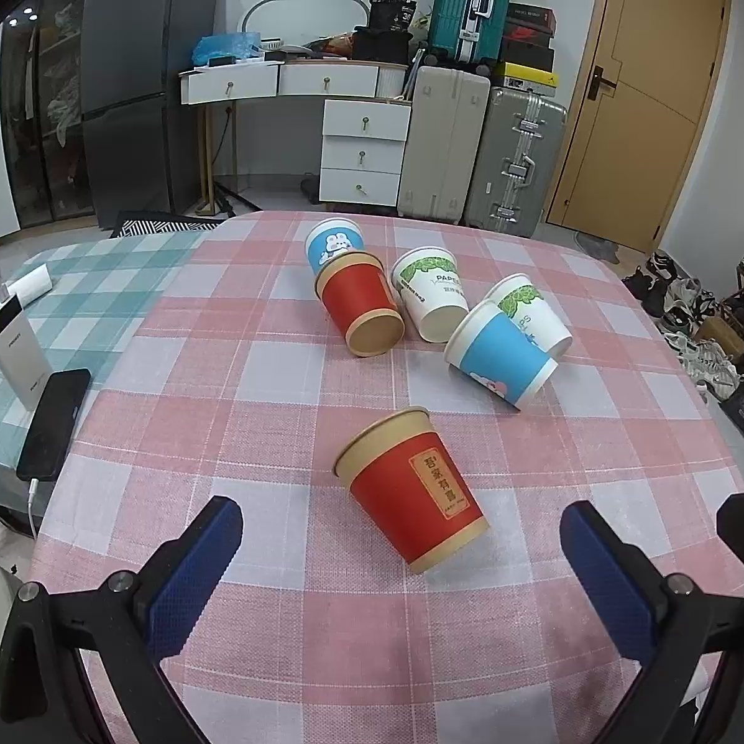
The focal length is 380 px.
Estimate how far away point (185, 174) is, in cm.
144.1
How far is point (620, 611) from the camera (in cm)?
6.8
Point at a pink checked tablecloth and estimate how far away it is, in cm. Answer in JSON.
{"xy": [261, 398], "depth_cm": 30.7}
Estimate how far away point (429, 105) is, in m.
1.226
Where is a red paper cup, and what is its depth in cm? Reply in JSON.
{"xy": [417, 493], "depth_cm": 20.4}
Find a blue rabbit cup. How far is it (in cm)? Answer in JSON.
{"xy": [333, 241], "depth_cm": 38.8}
